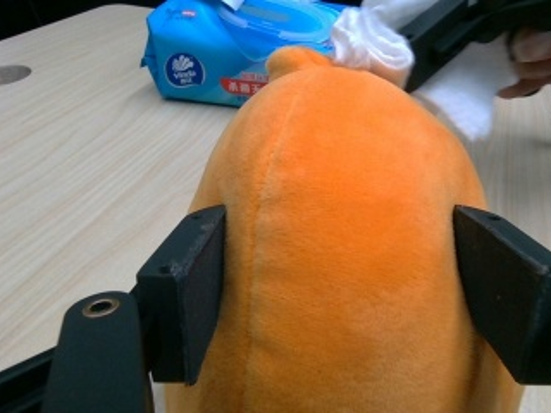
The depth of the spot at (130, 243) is 21 centimetres.
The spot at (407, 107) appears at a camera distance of 9 centimetres.
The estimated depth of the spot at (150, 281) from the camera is 7 centimetres.
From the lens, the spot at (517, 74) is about 16 centimetres away.
